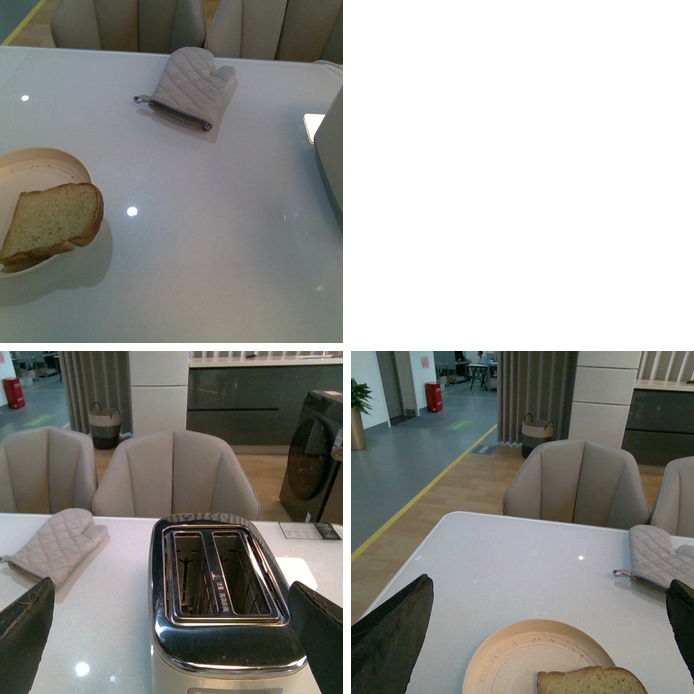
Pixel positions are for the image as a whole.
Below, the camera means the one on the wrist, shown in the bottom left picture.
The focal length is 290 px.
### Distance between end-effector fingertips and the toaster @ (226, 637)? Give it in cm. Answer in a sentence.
Measured at the fingertips, my distance to the toaster @ (226, 637) is 18.9 centimeters.

